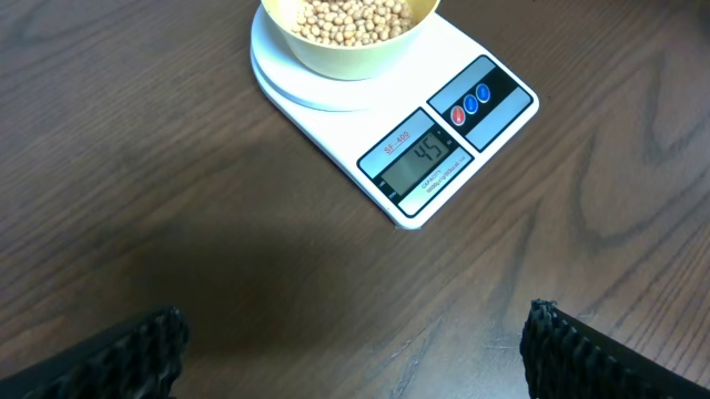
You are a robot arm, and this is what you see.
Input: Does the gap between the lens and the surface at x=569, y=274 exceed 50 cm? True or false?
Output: False
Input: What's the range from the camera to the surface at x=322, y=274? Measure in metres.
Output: Maybe 0.240 m.
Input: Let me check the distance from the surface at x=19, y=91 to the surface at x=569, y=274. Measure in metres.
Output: Somewhere around 0.452 m.
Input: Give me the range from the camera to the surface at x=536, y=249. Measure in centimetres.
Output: The depth is 24.6 cm.
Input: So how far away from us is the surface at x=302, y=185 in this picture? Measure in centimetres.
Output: That's 26.5 cm.
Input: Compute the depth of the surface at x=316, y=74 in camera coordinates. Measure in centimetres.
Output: Estimated at 25.5 cm.
